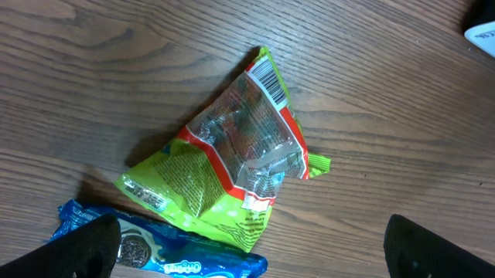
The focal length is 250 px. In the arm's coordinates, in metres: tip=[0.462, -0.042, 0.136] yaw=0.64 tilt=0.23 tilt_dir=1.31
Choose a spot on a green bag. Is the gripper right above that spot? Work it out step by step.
Green bag: pixel (231, 161)
Spot straight below the gripper: (222, 140)
Gap right in the picture ≈ 0.006 m
Gap up in the picture ≈ -0.016 m
Picture right, in the arm's axes = (cos(yaw), sin(yaw)) = (cos(0.64), sin(0.64)) = (0.802, 0.597)
Picture up, in the arm's axes = (-sin(yaw), cos(yaw)) = (-0.597, 0.802)
Move = gap right × picture right + gap up × picture up = 0.006 × (0.802, 0.597) + (-0.016) × (-0.597, 0.802) = (0.014, -0.009) m
New position = tip + move = (0.462, -0.042) + (0.014, -0.009) = (0.476, -0.051) m
Distance to move = √(0.014² + (-0.009)²) = 0.017 m
Lined up (within 0.02 m)? 0.017 < 0.02, so yes
